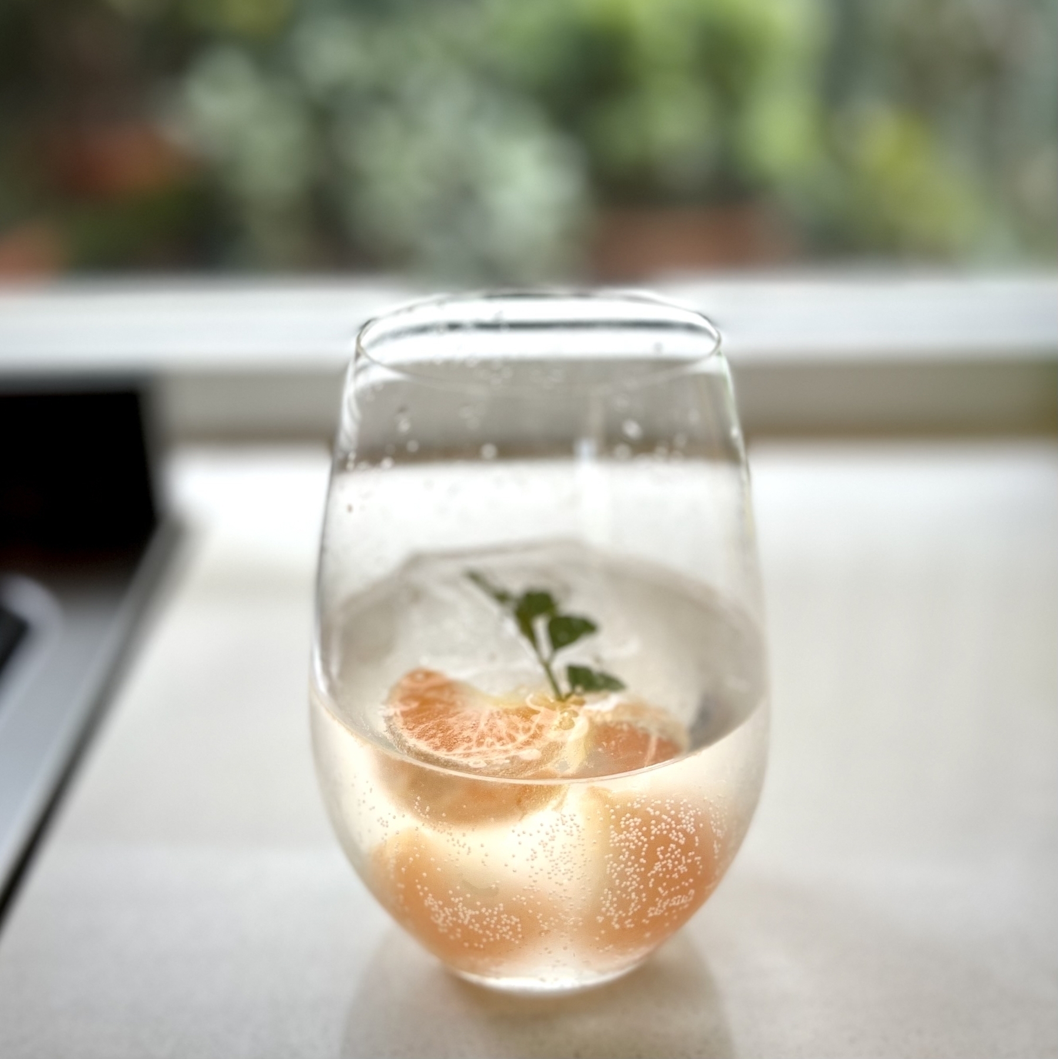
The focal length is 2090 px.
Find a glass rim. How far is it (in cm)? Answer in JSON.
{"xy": [506, 323], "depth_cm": 40.8}
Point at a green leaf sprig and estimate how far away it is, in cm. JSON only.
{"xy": [557, 637], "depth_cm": 39.4}
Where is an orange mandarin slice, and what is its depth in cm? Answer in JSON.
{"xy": [467, 748], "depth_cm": 35.9}
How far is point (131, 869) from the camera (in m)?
0.437
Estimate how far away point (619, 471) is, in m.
0.427
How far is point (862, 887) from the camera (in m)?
0.430
